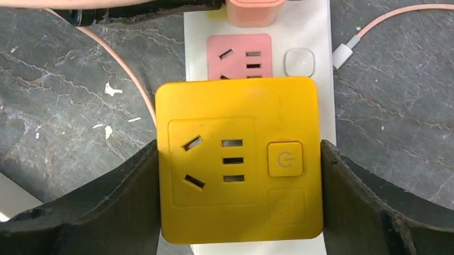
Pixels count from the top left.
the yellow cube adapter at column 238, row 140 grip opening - 0.056 m.
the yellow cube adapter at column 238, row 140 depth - 0.127 m.
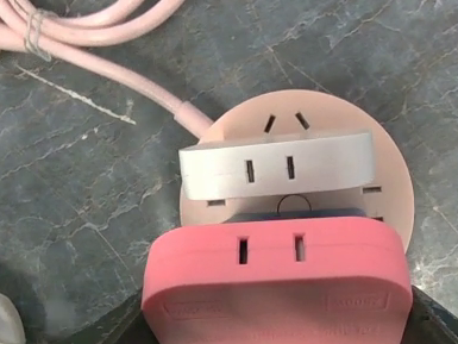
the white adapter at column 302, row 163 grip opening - 0.019 m.
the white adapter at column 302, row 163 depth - 0.160 m.
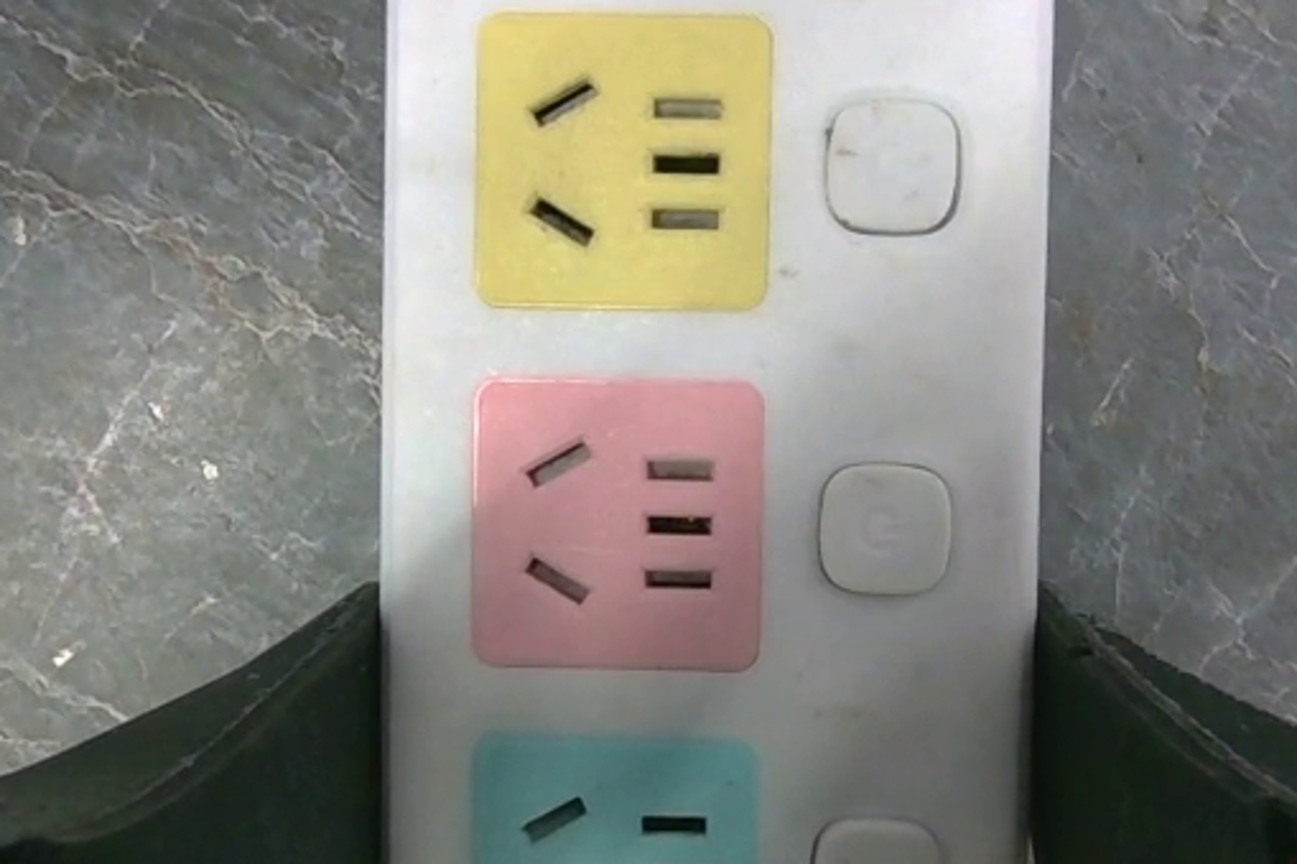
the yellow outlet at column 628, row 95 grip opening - 0.033 m.
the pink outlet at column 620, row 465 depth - 0.127 m.
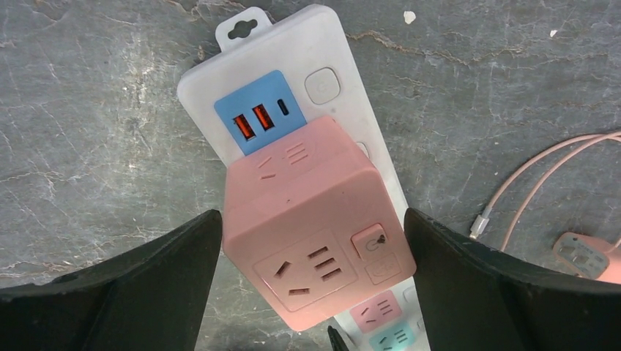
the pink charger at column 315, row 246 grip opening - 0.059 m.
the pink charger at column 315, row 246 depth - 0.114 m.
